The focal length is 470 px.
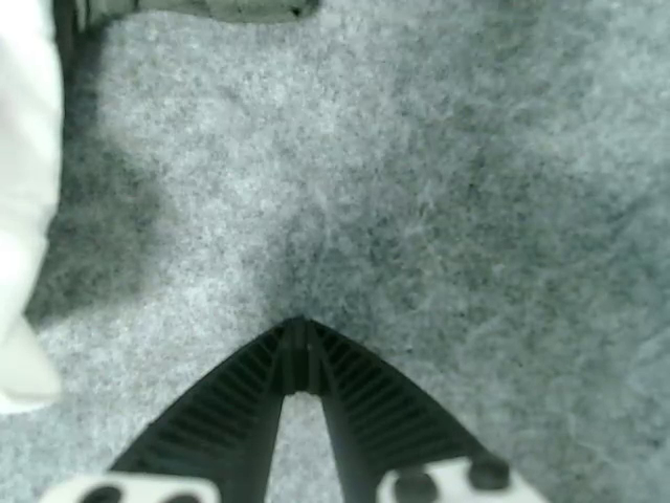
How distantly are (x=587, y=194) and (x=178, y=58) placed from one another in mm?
99

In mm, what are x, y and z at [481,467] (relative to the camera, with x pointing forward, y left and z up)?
(73, -23, -33)

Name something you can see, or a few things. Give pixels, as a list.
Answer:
- dark green shirt (210, 9)

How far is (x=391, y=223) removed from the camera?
0.113 metres

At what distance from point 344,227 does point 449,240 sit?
26 millimetres

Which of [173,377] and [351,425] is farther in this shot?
[173,377]

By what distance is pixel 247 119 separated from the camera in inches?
4.21

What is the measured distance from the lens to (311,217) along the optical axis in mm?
112

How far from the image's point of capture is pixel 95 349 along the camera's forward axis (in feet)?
0.384

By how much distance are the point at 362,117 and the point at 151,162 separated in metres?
0.049

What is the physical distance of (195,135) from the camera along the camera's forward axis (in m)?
0.107

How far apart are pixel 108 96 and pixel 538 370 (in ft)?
0.401

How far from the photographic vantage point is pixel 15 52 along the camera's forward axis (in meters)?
0.087

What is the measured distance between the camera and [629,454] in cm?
12.8

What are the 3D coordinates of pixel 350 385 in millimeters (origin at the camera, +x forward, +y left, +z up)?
(95, -4, -27)

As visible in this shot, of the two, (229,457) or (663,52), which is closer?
(229,457)

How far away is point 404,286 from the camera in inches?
4.58
